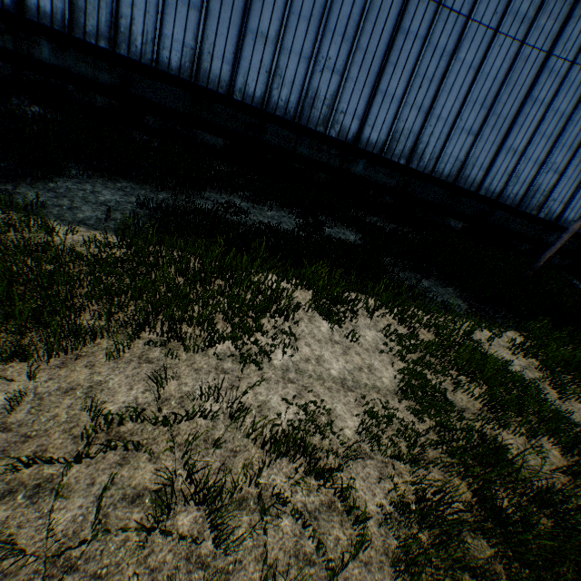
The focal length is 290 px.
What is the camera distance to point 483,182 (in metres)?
15.0

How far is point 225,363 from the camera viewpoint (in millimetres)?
4219

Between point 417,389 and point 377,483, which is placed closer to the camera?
point 377,483

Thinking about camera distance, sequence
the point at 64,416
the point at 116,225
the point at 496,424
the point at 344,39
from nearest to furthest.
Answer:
the point at 64,416, the point at 496,424, the point at 116,225, the point at 344,39

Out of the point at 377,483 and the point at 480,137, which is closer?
the point at 377,483

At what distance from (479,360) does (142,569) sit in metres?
6.20

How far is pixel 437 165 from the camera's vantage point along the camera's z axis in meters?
14.2

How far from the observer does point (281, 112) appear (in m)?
12.4

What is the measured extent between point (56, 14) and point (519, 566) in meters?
18.0

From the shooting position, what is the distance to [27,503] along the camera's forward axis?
8.01 ft

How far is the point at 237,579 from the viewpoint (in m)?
2.50

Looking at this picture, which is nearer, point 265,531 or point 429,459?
point 265,531

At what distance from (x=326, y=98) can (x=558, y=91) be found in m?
11.2

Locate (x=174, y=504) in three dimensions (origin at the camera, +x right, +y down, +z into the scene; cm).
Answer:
(-107, 197, 268)

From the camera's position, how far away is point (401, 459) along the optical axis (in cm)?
381

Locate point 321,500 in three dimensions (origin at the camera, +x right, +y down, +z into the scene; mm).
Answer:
(346, 2323, 3211)

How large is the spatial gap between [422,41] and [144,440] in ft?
54.5

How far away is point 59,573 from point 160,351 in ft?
7.30

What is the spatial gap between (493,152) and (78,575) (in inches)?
760

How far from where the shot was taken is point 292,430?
3420 mm

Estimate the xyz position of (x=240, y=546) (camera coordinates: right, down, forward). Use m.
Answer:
(-0.46, 2.36, 2.68)

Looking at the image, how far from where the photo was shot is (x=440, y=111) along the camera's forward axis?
1336cm

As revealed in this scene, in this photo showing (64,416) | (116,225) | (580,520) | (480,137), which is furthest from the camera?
(480,137)
